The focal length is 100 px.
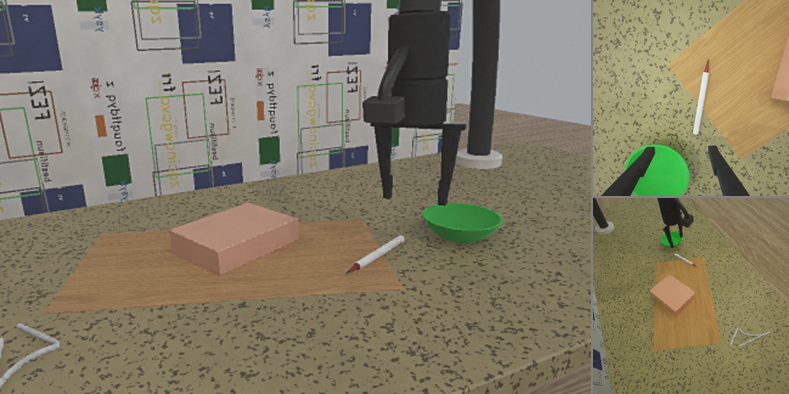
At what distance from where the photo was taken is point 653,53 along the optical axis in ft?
0.545

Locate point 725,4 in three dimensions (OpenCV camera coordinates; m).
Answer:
(0.052, -0.140, 0.155)

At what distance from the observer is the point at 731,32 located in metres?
0.158

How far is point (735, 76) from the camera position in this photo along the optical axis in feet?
0.545

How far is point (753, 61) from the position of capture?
16.3cm

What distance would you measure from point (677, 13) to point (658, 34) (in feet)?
0.137

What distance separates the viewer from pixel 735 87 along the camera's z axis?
0.168 metres

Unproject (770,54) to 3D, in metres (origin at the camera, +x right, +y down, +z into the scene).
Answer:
(0.124, -0.067, 0.161)

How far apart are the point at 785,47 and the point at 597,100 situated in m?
0.318

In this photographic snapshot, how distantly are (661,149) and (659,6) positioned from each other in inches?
9.10

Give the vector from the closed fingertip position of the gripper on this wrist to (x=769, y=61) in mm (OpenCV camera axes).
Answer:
(134, -115, 46)

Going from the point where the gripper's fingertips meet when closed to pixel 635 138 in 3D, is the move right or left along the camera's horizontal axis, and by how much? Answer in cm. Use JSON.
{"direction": "left", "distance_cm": 8.9}

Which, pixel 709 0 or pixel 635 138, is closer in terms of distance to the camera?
pixel 709 0

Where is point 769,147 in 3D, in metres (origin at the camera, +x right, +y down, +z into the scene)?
(0.137, 0.085, 0.179)

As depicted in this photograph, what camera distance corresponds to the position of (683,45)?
16.3cm

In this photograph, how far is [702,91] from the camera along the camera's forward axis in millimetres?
161

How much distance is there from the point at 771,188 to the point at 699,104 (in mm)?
206

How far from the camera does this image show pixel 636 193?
0.539 ft

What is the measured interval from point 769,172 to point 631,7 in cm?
36.2

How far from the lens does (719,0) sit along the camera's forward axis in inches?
6.08

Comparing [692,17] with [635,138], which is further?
[635,138]

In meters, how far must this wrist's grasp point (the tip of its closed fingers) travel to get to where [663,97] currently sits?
0.090

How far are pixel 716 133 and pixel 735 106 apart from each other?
0.187 feet
